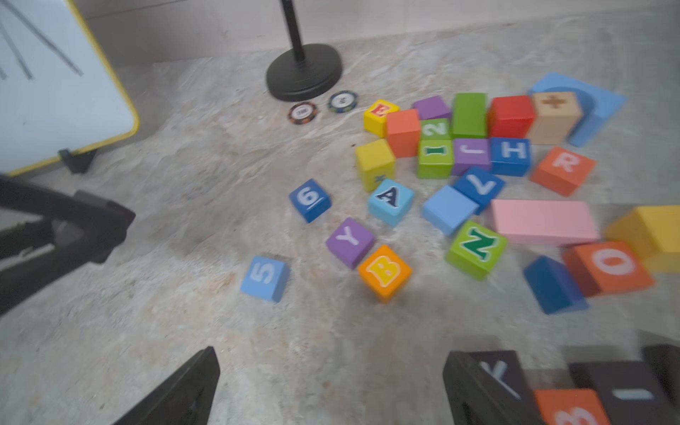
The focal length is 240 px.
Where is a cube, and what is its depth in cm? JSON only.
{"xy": [390, 201], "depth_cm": 20.3}
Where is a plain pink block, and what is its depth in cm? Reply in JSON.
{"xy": [556, 223], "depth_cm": 17.1}
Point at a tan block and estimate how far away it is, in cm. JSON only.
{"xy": [556, 107], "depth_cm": 20.3}
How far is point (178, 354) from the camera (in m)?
0.195
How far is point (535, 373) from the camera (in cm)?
14.6
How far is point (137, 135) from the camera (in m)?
0.378
